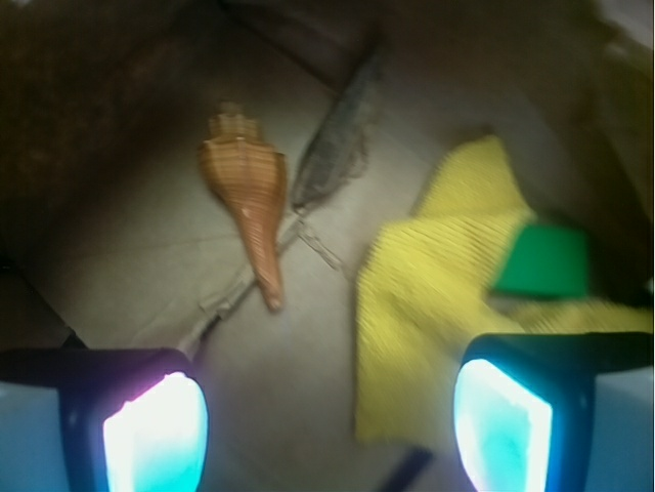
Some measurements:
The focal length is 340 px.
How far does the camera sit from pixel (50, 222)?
About 14.5 centimeters
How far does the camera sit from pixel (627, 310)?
About 12.9 centimeters
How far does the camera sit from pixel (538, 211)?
About 15.0 centimeters
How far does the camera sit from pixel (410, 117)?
About 15.5 centimeters
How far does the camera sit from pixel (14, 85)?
About 11.1 centimeters
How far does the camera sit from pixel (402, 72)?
About 14.5 centimeters
